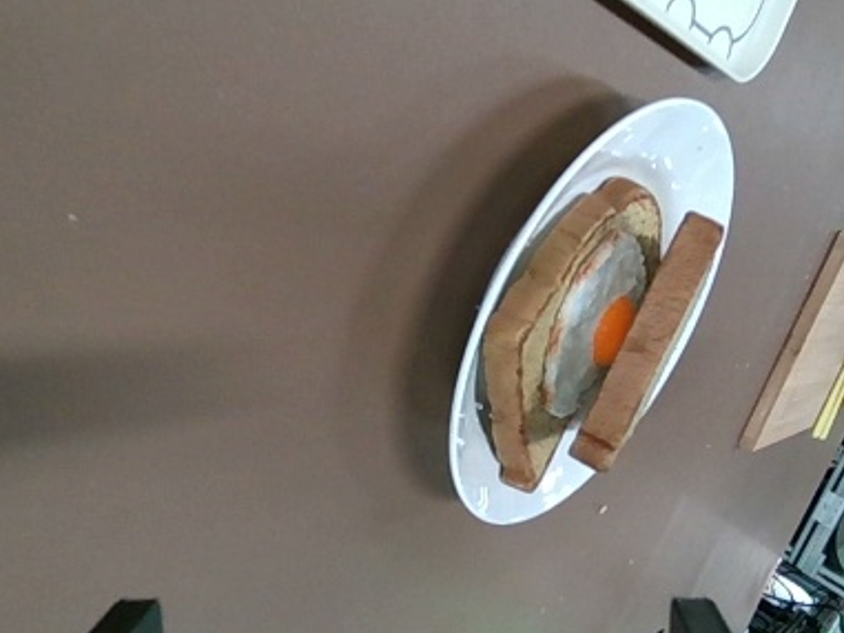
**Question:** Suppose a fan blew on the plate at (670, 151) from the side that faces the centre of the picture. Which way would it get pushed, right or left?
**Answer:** right

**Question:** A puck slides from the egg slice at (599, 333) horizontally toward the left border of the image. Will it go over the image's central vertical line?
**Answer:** yes

